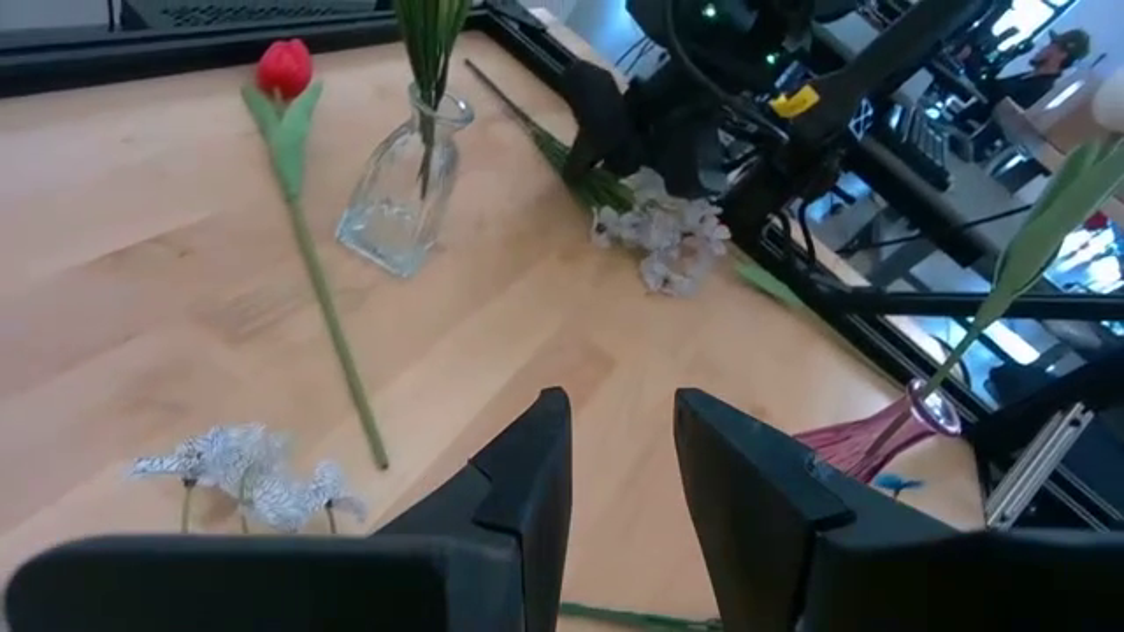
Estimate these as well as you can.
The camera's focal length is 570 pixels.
1. check: width of the red tulip located at x=287, y=60 < 2 centimetres?
No
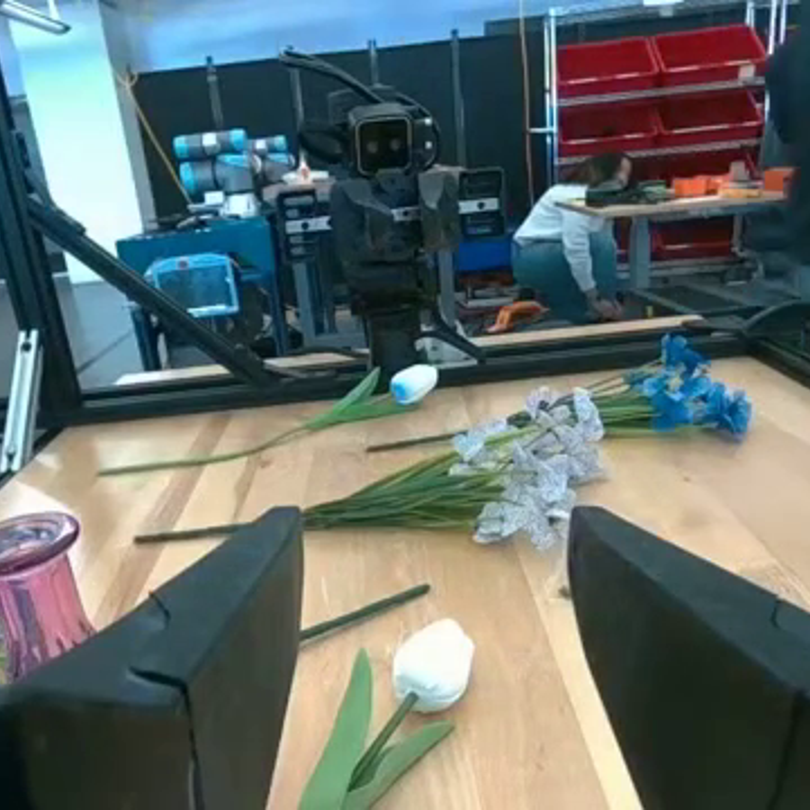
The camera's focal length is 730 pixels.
2. check: width of the white tulip located at x=437, y=651 < 2 centimetres?
No
